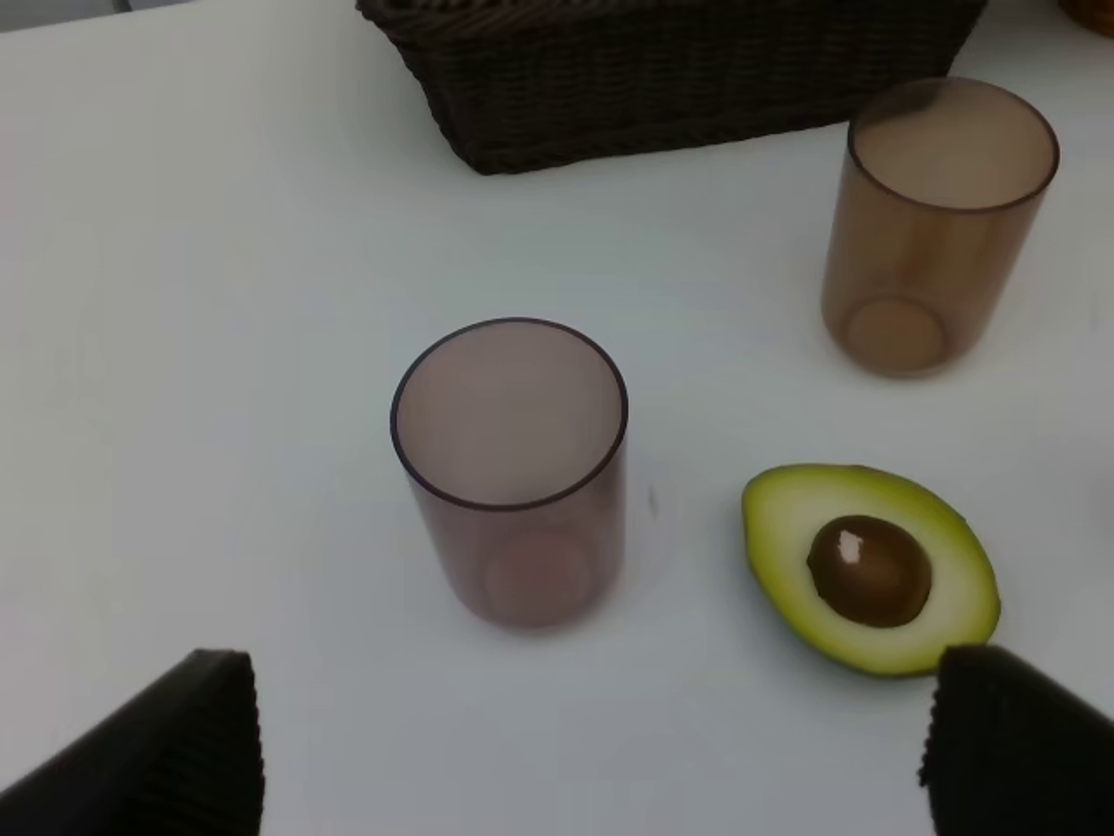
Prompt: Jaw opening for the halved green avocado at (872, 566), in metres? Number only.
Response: 0.076

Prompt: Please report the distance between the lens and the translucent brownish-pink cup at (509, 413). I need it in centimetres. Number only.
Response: 37.3

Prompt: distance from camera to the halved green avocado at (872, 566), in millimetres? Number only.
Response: 340

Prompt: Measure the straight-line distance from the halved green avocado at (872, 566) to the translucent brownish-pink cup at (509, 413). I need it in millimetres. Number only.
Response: 132

